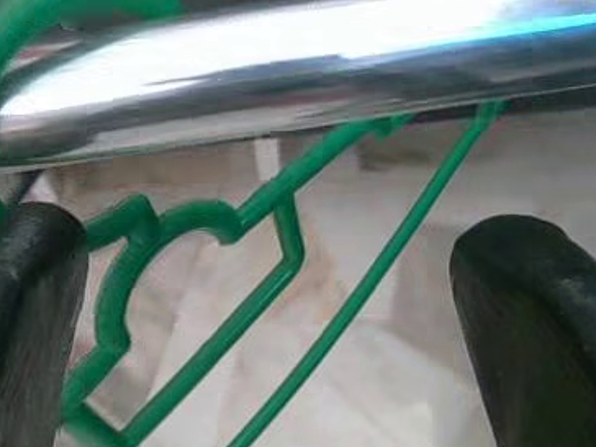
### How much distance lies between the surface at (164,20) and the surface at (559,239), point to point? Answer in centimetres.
6.5 cm

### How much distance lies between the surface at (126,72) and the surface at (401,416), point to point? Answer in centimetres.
89.6 cm

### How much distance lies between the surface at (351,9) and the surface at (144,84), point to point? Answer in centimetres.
3.2 cm

